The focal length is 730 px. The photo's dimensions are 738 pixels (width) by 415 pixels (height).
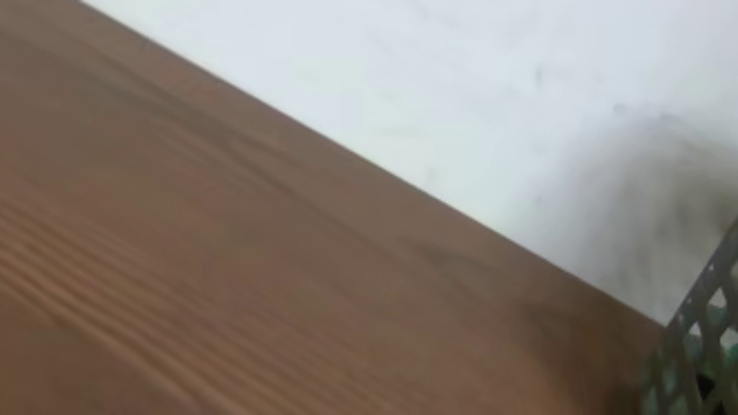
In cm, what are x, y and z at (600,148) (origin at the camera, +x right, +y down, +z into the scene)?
(18.8, -4.8, 59.2)

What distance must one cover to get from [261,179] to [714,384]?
1.065ft

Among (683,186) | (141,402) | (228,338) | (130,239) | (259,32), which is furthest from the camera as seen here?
(259,32)

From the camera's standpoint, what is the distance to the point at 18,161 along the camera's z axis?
16.57 inches

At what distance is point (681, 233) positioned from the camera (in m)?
0.598

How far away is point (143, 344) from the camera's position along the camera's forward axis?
343mm

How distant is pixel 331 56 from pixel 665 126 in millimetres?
278

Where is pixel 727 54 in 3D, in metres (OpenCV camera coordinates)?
(0.268, -0.114, 0.546)

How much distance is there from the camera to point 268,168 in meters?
0.552

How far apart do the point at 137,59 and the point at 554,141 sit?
353 millimetres

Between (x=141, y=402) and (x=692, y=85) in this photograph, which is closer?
(x=141, y=402)

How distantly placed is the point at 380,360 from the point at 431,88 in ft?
0.905

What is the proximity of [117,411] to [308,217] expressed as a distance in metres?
0.235

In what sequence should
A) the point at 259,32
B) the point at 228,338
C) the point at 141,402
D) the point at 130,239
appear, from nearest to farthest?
the point at 141,402
the point at 228,338
the point at 130,239
the point at 259,32

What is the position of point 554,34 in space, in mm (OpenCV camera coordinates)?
(144, -134, 572)

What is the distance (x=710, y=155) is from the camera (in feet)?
1.877

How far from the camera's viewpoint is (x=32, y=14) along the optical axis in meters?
0.597

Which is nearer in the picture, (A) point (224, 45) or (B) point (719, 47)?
(B) point (719, 47)

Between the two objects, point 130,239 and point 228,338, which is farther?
point 130,239

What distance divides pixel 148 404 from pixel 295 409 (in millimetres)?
72

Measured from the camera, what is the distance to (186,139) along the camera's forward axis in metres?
0.532

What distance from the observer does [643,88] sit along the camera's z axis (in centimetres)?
56.8

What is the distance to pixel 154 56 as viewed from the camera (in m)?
0.632
